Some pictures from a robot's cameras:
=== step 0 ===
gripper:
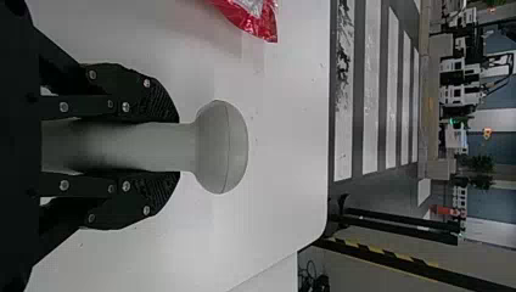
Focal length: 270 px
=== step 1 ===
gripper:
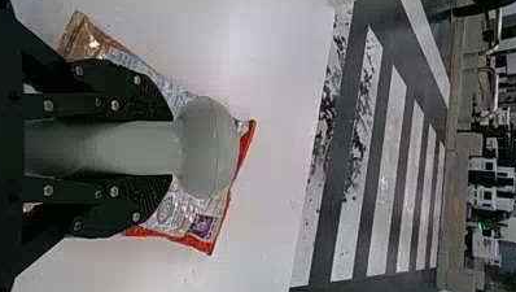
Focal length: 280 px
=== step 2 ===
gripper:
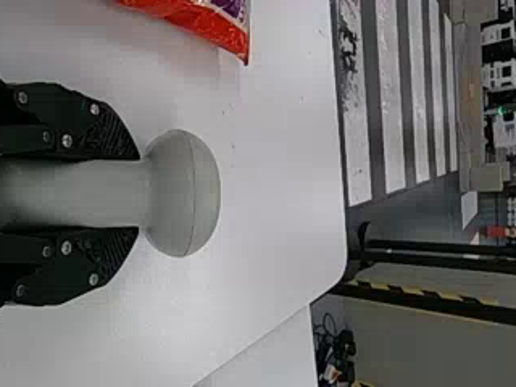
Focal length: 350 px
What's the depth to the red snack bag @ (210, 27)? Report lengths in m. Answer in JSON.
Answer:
{"estimate_m": 0.24}
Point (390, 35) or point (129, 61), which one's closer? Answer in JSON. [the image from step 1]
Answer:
{"estimate": "point (129, 61)"}
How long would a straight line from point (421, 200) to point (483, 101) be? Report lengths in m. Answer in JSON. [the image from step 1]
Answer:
{"estimate_m": 6.61}
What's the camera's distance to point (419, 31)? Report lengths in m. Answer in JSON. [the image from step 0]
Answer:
{"estimate_m": 5.35}
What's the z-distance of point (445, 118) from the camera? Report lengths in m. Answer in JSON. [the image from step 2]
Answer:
{"estimate_m": 4.85}
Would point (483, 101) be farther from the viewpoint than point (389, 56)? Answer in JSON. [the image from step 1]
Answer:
{"estimate": true}
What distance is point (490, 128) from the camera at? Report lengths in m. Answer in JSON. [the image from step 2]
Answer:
{"estimate_m": 7.60}
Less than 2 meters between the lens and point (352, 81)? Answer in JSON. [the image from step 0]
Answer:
{"estimate": false}
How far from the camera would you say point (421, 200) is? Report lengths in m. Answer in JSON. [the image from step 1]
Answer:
{"estimate_m": 4.10}
